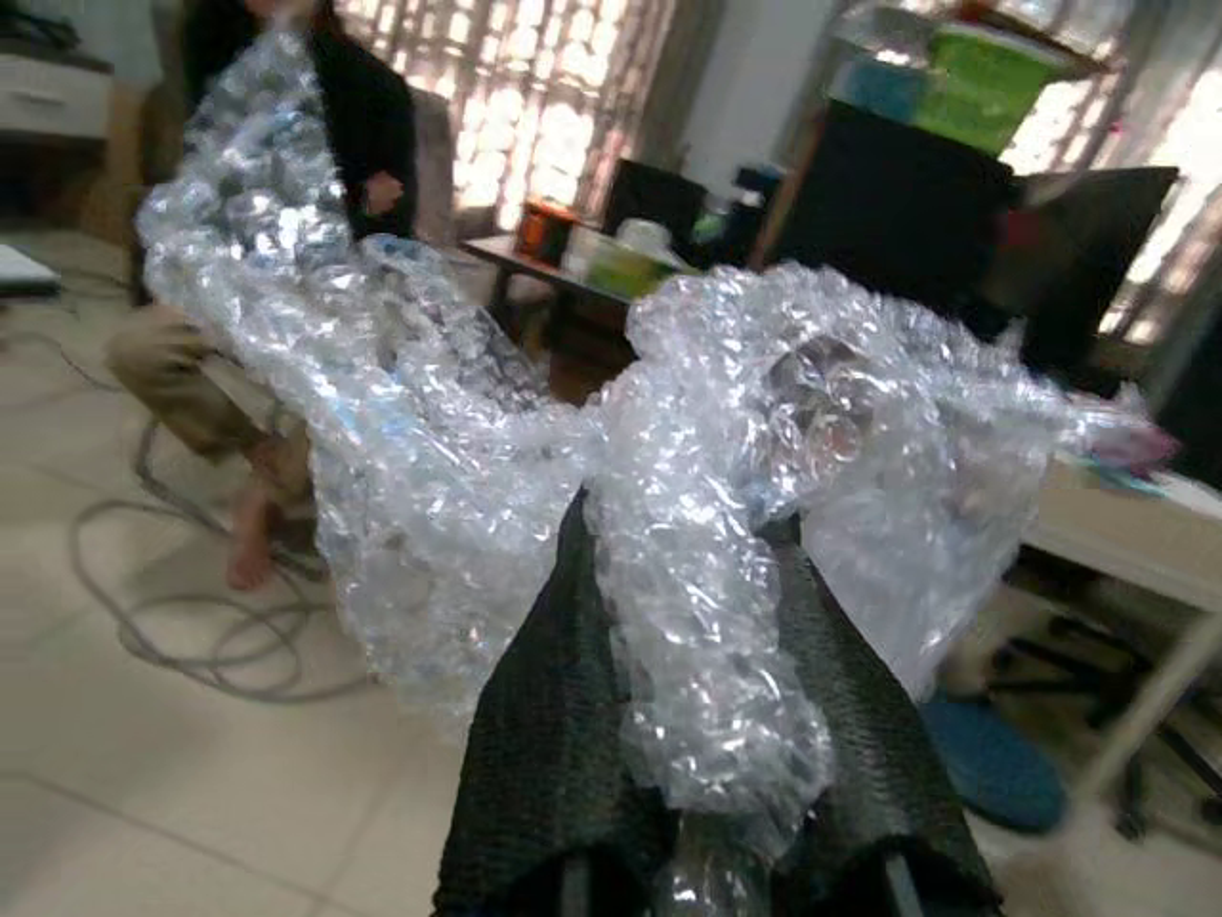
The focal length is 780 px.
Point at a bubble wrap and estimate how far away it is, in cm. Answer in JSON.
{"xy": [787, 390], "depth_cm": 9.8}
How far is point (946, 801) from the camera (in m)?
0.06
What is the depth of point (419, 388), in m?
0.13
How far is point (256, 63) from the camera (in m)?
0.15
